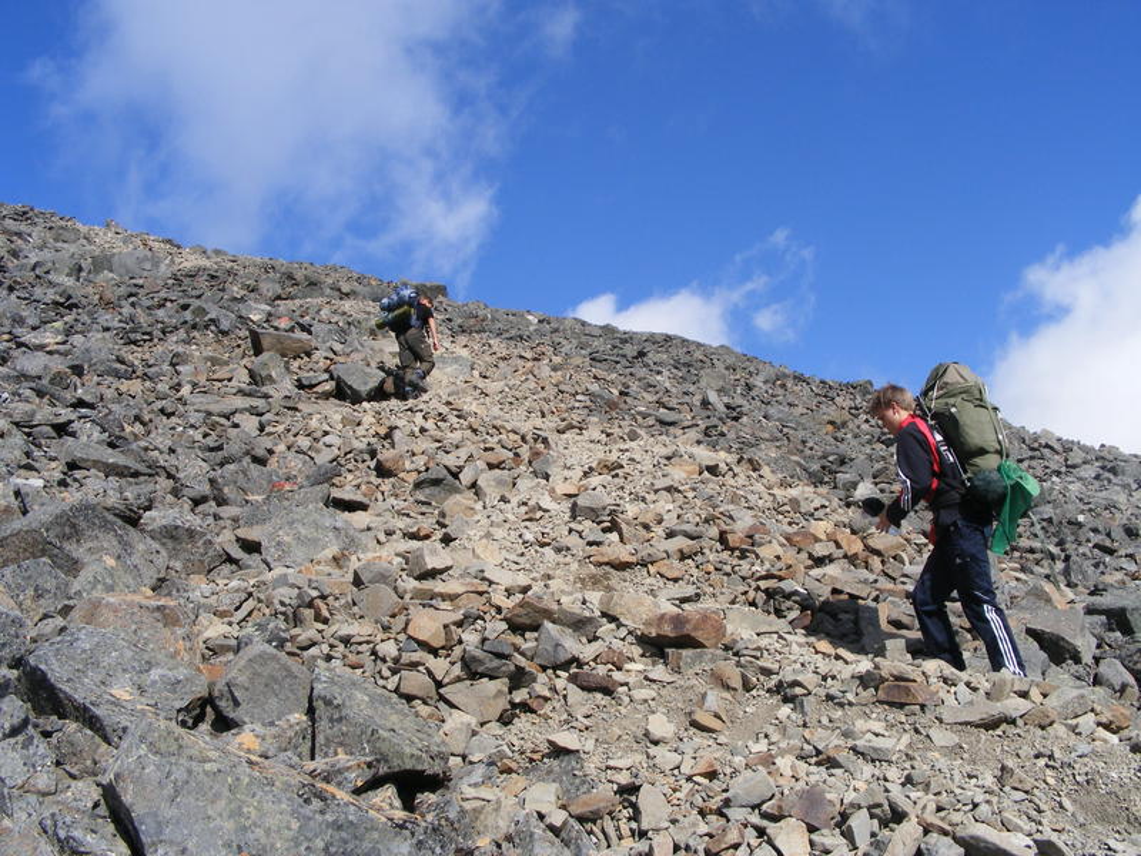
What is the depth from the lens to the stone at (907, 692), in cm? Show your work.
Edges: (876, 693), (938, 695)
Physical span across the view ≈ 39.5 cm
Apparent span = √((938 - 876)² + (695 - 693)²) = 62 px
Focal length ≈ 910 px
Distance from the camera = focal length · physical span / apparent span = 910 · 39.5 / 62 = 579.8 cm
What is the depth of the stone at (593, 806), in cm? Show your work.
Edges: (568, 813), (618, 798)
Physical span across the view ≈ 28.9 cm
Apparent span = √((618 - 568)² + (813 - 798)²) = 52 px
Distance from the camera = focal length · physical span / apparent span = 910 · 28.9 / 52 = 505.8 cm
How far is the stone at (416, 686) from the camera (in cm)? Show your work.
Edges: (395, 689), (436, 689)
Physical span across the view ≈ 27.6 cm
Apparent span = 436 - 395 = 41 px
Distance from the camera = focal length · physical span / apparent span = 910 · 27.6 / 41 = 612.6 cm
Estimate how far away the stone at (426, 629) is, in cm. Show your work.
Edges: (405, 630), (446, 630)
Physical span across the view ≈ 29.3 cm
Apparent span = 446 - 405 = 41 px
Distance from the camera = focal length · physical span / apparent span = 910 · 29.3 / 41 = 650.3 cm
